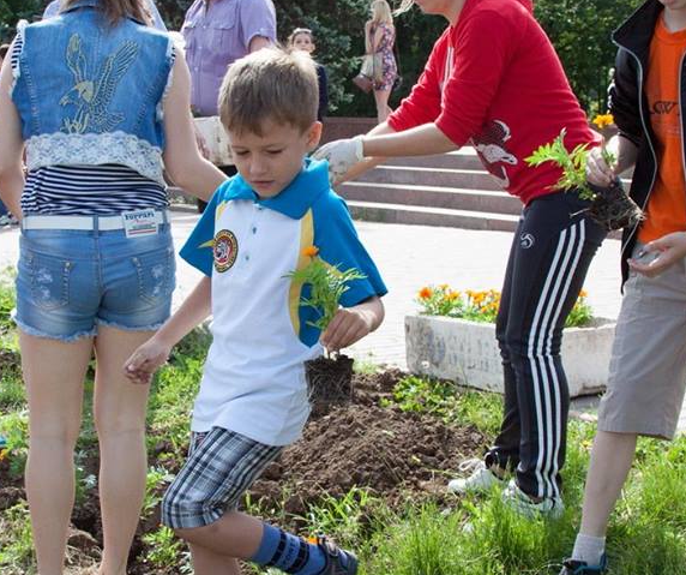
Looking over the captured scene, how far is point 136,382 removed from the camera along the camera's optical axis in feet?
12.6

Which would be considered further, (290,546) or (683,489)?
(683,489)

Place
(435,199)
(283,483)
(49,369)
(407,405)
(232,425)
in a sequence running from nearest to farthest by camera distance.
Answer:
(232,425)
(49,369)
(283,483)
(407,405)
(435,199)

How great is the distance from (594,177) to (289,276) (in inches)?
39.5

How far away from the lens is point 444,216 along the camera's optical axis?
16.7 meters

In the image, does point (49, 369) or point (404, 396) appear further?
point (404, 396)

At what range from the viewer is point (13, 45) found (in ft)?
12.6

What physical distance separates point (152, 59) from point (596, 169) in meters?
1.35

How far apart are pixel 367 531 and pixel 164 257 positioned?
4.27 feet

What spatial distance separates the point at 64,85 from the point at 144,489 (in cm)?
125

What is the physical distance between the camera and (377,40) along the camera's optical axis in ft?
67.5

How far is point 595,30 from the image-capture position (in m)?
36.2

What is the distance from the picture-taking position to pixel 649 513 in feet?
14.1

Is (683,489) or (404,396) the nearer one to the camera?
(683,489)

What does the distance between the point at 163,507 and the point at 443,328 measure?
360 centimetres

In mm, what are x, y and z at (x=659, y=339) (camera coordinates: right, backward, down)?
(959, -3894, 157)

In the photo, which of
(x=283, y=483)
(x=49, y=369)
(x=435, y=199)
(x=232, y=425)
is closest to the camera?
(x=232, y=425)

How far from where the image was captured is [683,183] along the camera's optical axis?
3.83 metres

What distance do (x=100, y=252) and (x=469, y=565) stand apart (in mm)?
1468

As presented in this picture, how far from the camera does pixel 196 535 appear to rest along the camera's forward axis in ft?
10.7

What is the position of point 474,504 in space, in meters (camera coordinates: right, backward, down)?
(0.46, -4.49, 0.76)

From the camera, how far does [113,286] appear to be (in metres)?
3.83

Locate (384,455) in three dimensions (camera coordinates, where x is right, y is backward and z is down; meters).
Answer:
(0.17, -5.22, 0.68)
